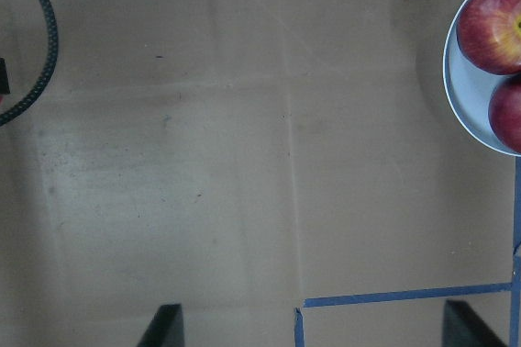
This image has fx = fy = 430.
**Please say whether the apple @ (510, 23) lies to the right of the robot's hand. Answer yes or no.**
yes

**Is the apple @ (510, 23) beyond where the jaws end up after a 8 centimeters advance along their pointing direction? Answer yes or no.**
yes

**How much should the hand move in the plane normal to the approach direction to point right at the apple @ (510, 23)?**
right by 17.0 centimeters / up by 14.7 centimeters

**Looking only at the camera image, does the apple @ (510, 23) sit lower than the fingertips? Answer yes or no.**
no

